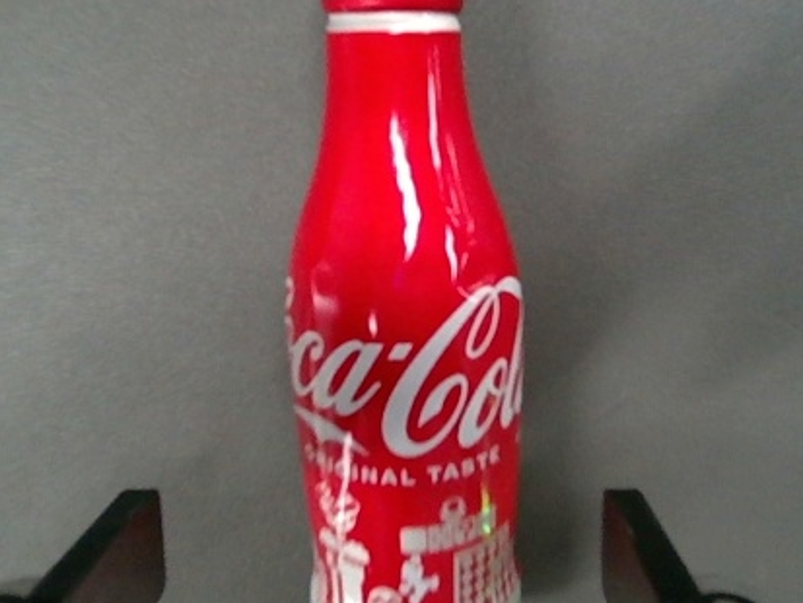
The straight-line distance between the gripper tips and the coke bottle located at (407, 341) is 1.6 in.
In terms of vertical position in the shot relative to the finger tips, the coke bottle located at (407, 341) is further up.
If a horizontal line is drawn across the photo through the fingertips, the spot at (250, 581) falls below it.
